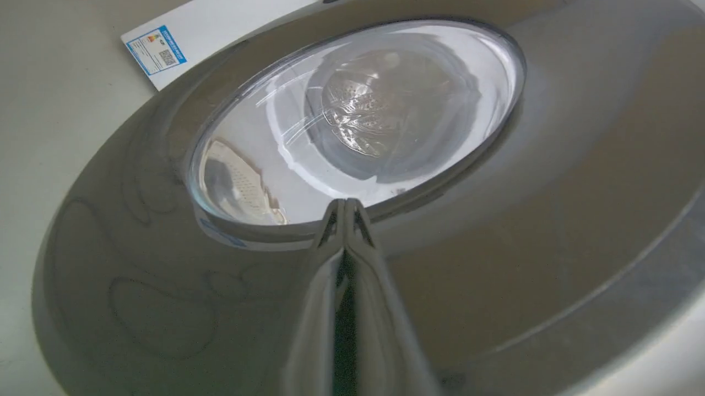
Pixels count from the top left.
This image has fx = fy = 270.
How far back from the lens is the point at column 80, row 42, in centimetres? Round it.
43 cm.
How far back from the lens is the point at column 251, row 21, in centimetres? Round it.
45 cm.
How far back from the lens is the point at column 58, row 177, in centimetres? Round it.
40 cm.
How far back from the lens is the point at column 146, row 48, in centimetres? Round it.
52 cm.
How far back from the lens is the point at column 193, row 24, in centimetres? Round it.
47 cm.
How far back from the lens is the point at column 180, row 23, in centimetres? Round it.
47 cm.
